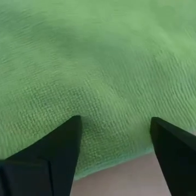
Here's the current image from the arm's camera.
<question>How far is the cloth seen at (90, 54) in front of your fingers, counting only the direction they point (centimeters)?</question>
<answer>2.7</answer>
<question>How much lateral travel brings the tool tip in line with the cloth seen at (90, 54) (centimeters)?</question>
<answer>left: 1.7</answer>
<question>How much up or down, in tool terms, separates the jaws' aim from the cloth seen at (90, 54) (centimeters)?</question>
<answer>up: 4.1</answer>
